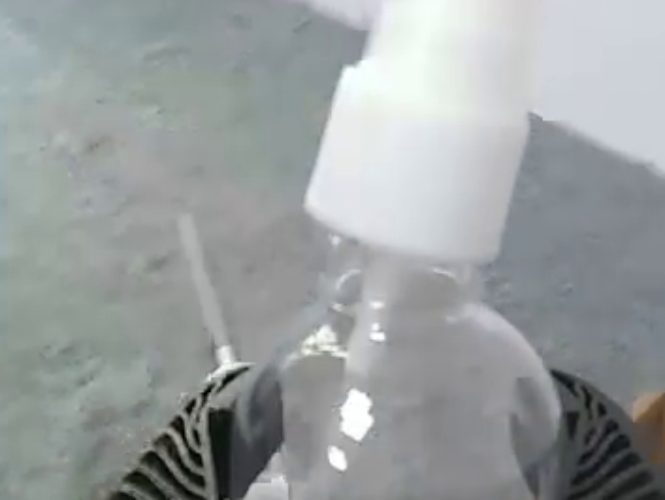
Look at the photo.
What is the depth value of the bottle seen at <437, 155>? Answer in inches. around 3.8 in
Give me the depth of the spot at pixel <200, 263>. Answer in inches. around 14.7 in
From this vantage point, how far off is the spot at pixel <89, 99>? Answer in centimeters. around 45.6 cm
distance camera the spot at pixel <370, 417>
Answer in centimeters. around 10.7 cm
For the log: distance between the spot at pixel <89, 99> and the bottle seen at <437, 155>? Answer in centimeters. around 39.1 cm
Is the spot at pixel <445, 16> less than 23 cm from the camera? yep
